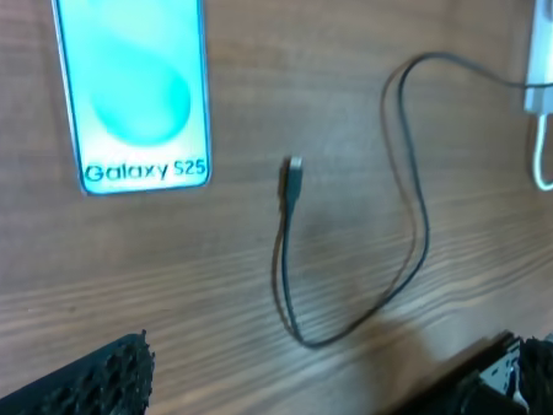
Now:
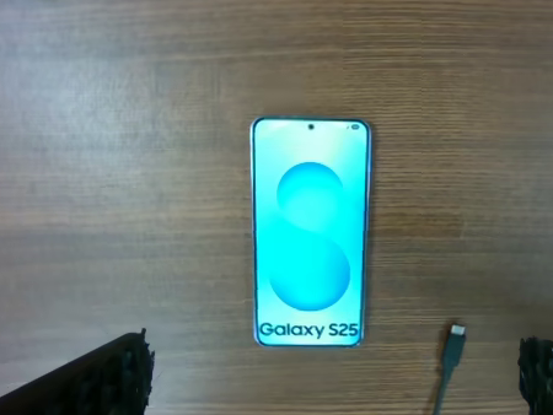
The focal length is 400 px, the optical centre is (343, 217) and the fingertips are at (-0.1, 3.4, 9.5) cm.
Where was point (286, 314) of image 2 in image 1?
[120, 154]
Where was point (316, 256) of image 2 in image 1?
[149, 77]
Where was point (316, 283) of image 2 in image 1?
[151, 111]
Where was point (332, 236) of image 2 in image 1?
[166, 54]
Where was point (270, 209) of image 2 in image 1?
[82, 12]
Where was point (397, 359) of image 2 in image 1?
[245, 201]
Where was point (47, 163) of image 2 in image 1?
out of view
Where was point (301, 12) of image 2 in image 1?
out of view
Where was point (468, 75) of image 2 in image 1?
out of view
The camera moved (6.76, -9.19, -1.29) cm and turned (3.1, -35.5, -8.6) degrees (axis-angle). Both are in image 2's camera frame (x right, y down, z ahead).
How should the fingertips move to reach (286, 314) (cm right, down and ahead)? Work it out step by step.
Same point in image 1: (120, 154)
Lens distortion: small
Without the rotation = (120, 154) rotated by (-3.1, 35.5, 8.6) degrees = (396, 172)
Shift in y = 172 - 314 = -142 px
Pixels from centre = 172 - 217 = -45 px
Depth = (focal length * move down - pixels from centre * move ahead) / shift = (400 * (-9.19) - (-45) * (-1.29)) / (-142) = (-3676 - 58.05) / (-142) = -3734.05 / (-142) = 26.3 cm
Right of the camera = (x - centre x) * depth / focal length = (286 - 343) * 26.3 / 400 = -3.7 cm
Down from the camera = (y - centre y) * depth / focal length = (314 - 217) * 26.3 / 400 = 6.4 cm
From the fingertips = (right, down, depth) - fingertips = (-3.7, 6.4, 26.3) - (-0.1, 3.4, 9.5) = (-3.6, 3.0, 16.8) cm
Would closing now pinch that exact spot? no
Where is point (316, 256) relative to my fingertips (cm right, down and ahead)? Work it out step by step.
Same point in image 1: (149, 77)
Lens distortion: small
Without the rotation = (149, 77) rotated by (-3.1, 35.5, 8.6) degrees = (430, 104)
Shift in y = 104 - 256 = -152 px
Pixels from centre = 104 - 217 = -113 px
Depth = (focal length * move down - pixels from centre * move ahead) / shift = (400 * (-9.19) - (-113) * (-1.29)) / (-152) = (-3676 - 145.77) / (-152) = -3821.77 / (-152) = 25.1 cm
Right of the camera = (x - centre x) * depth / focal length = (316 - 343) * 25.1 / 400 = -1.7 cm
Down from the camera = (y - centre y) * depth / focal length = (256 - 217) * 25.1 / 400 = 2.4 cm
From the fingertips = (right, down, depth) - fingertips = (-1.7, 2.4, 25.1) - (-0.1, 3.4, 9.5) = (-1.6, -1.0, 15.6) cm
Would closing now pinch that exact spot? no
